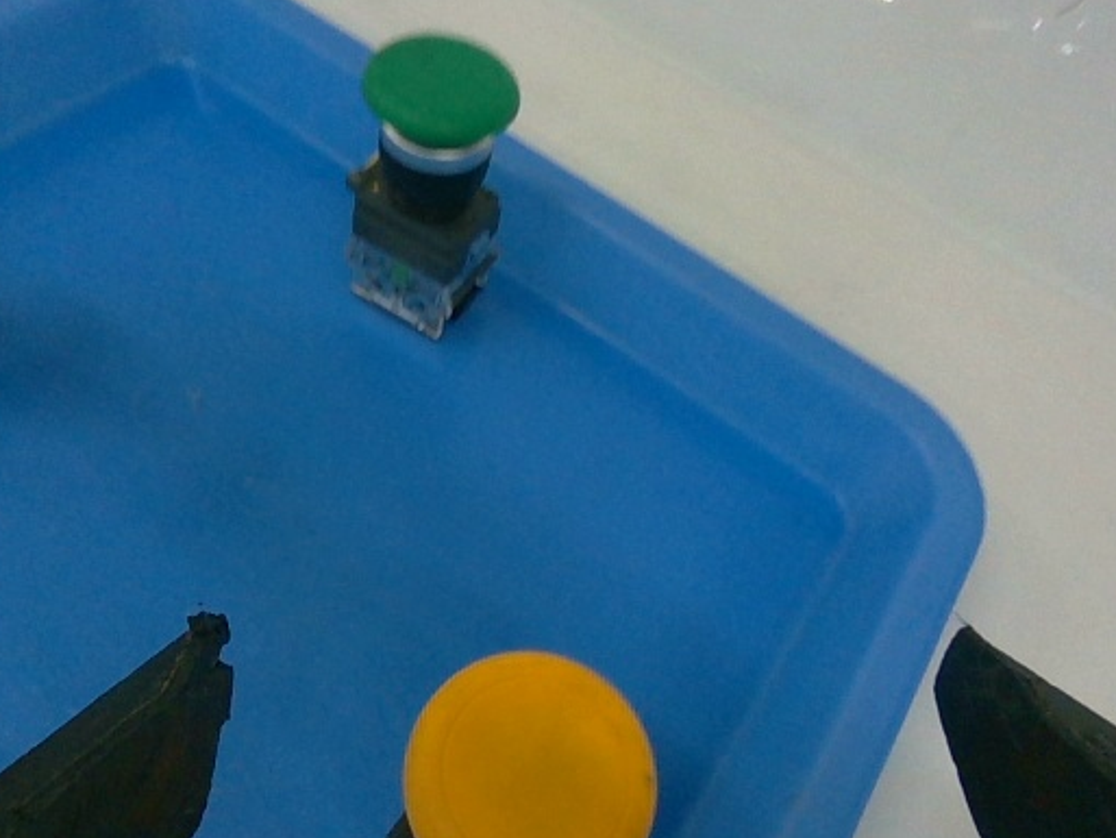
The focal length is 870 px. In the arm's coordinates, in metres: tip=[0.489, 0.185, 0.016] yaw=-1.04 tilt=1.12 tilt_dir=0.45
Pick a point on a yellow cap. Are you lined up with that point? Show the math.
Yellow cap: at (529, 789)
Where the gripper would land if it went straight down: (524, 744)
Gap right in the picture ≈ 0.001 m
Gap up in the picture ≈ -0.006 m
Picture right, in the arm's axes = (cos(yaw), sin(yaw)) = (cos(-1.04), sin(-1.04)) = (0.506, -0.862)
Picture up, in the arm's axes = (-sin(yaw), cos(yaw)) = (0.862, 0.506)
Move = gap right * picture right + gap up * picture up = 0.001 * (0.506, -0.862) + (-0.006) * (0.862, 0.506) = (-0.005, -0.004) m
Goal = tip + move = (0.489, 0.185) + (-0.005, -0.004) = (0.484, 0.181) m
Length of the move = sqrt((-0.005)^2 + (-0.004)^2) = 0.006 m
Lined up (within 0.02 m)? 0.006 < 0.02, so yes
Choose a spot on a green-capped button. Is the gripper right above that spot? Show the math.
Green-capped button: at (442, 92)
Where the gripper would land if it went straight down: (524, 744)
Gap right in the picture ≈ -0.021 m
Gap up in the picture ≈ 0.155 m
Picture right, in the arm's axes = (cos(yaw), sin(yaw)) = (cos(-1.04), sin(-1.04)) = (0.506, -0.862)
Picture up, in the arm's axes = (-sin(yaw), cos(yaw)) = (0.862, 0.506)
Move = gap right * picture right + gap up * picture up = -0.021 * (0.506, -0.862) + 0.155 * (0.862, 0.506) = (0.123, 0.097) m
Goal = tip + move = (0.489, 0.185) + (0.123, 0.097) = (0.612, 0.282) m
Length of the move = sqrt(0.123^2 + 0.097^2) = 0.157 m
Lined up (within 0.02 m)? 0.157 >= 0.02, so no
